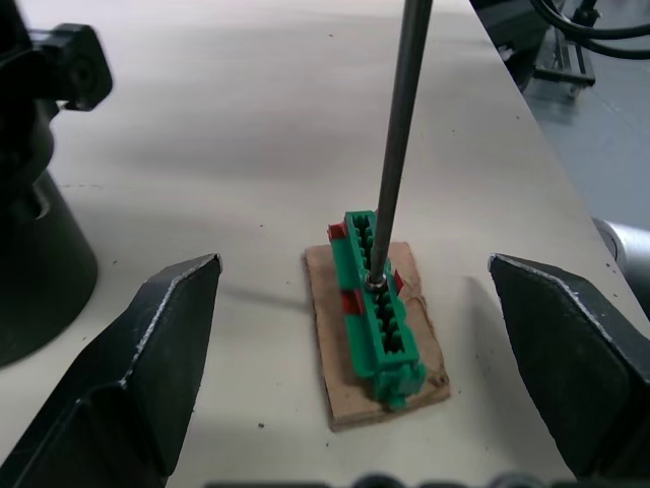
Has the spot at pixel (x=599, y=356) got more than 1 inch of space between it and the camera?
Yes
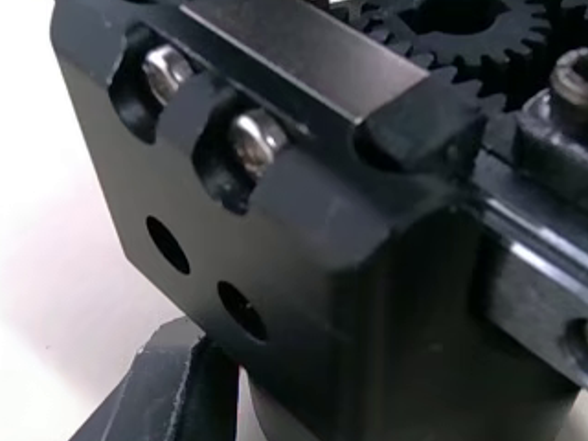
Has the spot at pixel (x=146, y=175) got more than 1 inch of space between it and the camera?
Yes
